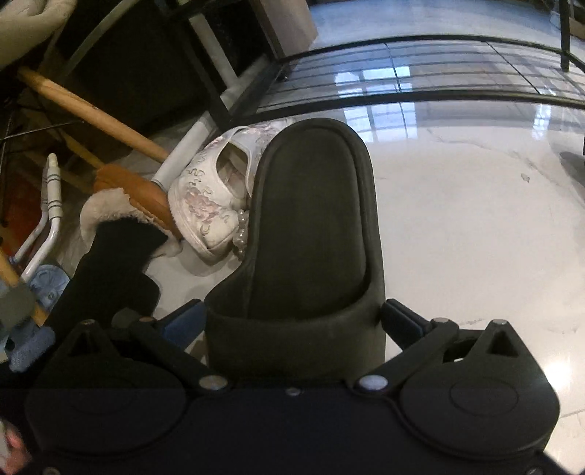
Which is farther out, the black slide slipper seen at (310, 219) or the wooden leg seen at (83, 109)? wooden leg
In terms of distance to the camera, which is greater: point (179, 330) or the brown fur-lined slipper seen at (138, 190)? brown fur-lined slipper seen at (138, 190)
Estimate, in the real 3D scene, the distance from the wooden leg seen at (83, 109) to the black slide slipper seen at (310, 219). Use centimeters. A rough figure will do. 41
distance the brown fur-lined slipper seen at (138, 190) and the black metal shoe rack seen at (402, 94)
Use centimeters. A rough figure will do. 36
